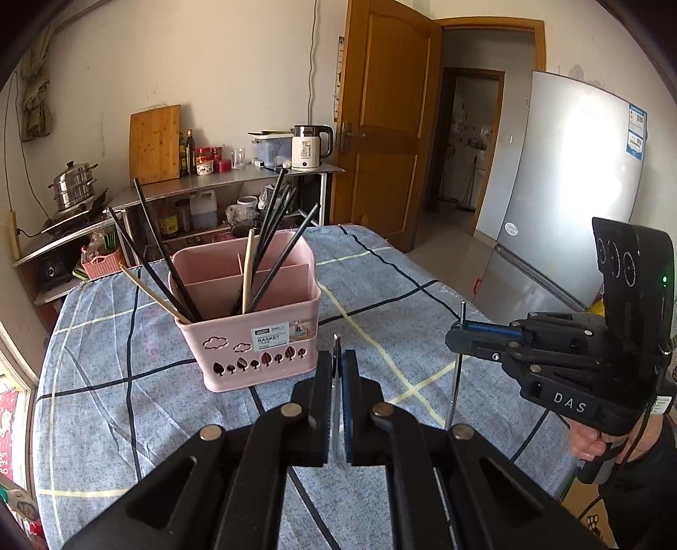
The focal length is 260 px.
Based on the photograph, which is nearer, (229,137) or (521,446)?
(521,446)

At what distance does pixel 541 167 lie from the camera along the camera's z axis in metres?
0.621

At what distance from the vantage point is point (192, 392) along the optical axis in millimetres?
260

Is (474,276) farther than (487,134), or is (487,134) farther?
(487,134)

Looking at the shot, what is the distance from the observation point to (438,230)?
2.681 m

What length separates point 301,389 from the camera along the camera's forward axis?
0.092 m

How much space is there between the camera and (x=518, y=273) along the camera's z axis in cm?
83.6

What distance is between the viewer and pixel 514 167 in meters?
1.958

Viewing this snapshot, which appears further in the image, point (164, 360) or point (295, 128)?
point (295, 128)

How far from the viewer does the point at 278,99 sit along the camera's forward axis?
124.5 cm

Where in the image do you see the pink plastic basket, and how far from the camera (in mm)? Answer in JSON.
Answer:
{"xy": [254, 334], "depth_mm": 245}

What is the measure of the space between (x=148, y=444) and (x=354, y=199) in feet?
5.181

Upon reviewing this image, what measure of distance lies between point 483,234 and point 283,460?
3.097 metres

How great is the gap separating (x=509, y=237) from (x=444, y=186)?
2.796 metres

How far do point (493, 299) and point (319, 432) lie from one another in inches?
44.35

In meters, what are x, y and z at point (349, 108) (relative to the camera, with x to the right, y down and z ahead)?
(0.080, -1.000, 1.169)

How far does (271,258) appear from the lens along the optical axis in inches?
11.84

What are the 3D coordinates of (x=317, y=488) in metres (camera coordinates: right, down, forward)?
(-0.016, 0.185, 0.192)
